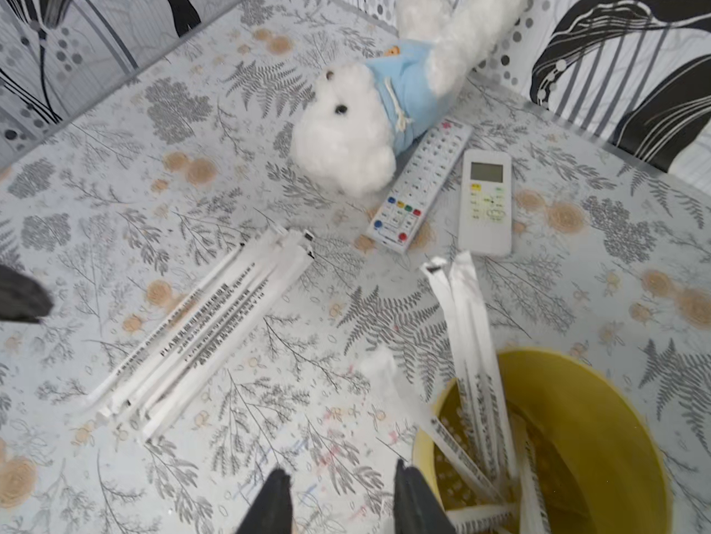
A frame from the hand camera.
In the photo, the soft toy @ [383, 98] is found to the right of the gripper.
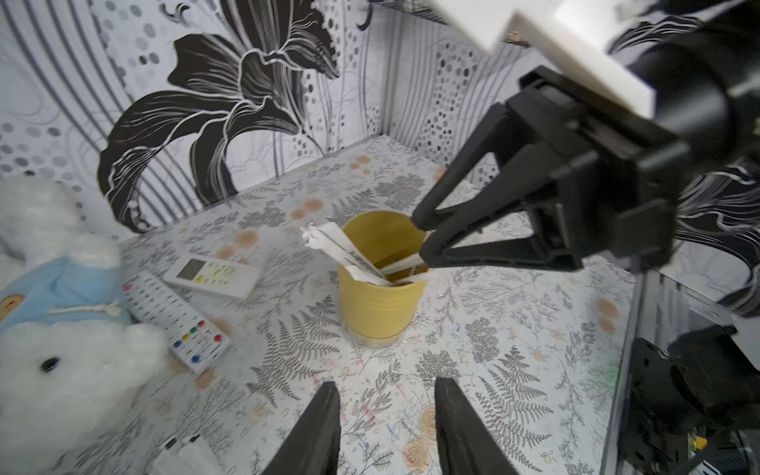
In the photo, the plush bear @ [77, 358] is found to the left of the gripper.
